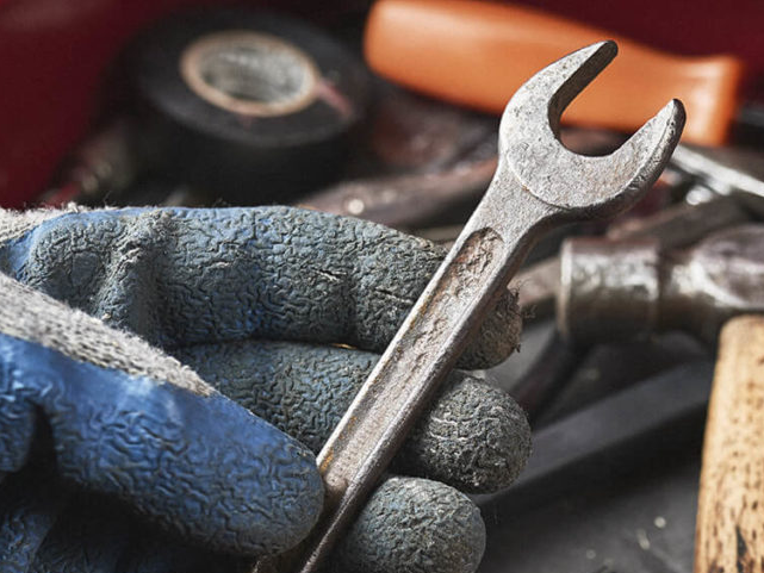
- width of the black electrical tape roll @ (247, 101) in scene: 7.0 centimetres
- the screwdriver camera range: 54.7 centimetres
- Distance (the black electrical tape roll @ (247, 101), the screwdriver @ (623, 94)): 11.5 centimetres
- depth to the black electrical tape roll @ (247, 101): 54.7 centimetres
